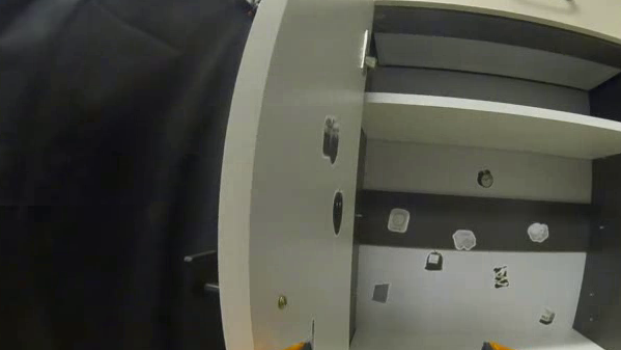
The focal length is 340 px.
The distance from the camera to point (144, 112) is 69 centimetres.
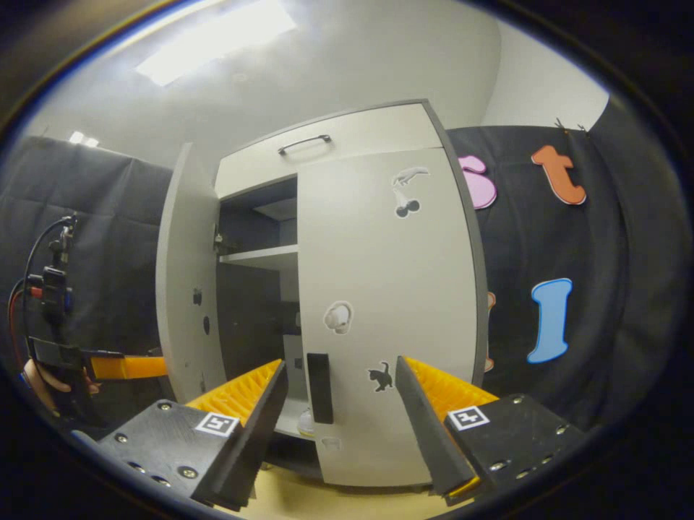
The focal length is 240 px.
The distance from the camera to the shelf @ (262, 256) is 46 centimetres.
